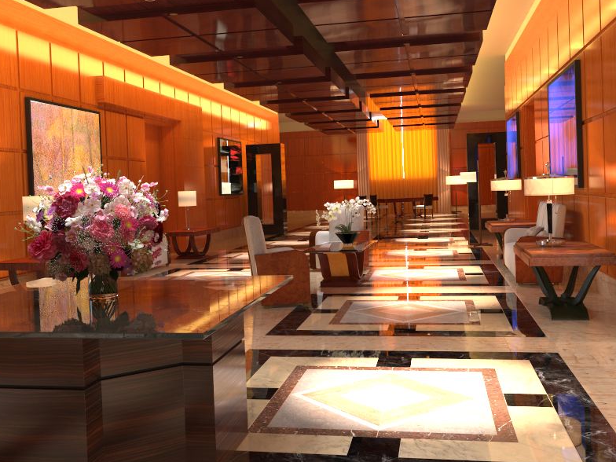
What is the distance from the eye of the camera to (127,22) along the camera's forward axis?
8.08 m

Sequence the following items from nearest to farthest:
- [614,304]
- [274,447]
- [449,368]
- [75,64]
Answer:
1. [274,447]
2. [449,368]
3. [614,304]
4. [75,64]

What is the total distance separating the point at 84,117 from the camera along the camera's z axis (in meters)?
10.5

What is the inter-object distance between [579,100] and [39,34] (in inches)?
278

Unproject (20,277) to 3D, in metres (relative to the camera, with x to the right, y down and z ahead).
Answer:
(-3.73, 0.61, 8.99)

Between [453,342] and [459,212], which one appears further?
[459,212]

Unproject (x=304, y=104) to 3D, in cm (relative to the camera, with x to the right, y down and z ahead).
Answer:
(-9, -308, 1678)

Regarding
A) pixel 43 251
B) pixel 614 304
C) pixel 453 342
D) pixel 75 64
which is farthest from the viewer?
pixel 75 64

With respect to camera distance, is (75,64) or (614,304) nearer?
(614,304)

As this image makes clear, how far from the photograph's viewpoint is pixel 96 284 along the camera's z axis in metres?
3.37

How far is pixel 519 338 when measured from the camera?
558 cm

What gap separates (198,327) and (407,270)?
7747 millimetres

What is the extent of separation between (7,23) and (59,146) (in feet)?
5.95

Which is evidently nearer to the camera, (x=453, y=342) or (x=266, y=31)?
(x=453, y=342)

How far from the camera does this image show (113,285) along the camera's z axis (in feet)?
11.2

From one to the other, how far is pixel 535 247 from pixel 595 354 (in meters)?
1.86

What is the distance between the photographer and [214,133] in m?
17.0

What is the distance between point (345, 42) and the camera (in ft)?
34.1

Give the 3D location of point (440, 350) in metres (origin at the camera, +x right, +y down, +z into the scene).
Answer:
(0.98, 0.89, 5.25)

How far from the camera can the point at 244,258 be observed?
12.7m

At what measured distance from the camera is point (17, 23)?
893 cm

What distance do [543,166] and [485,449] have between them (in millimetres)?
8344

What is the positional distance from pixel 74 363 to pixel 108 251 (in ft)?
2.07
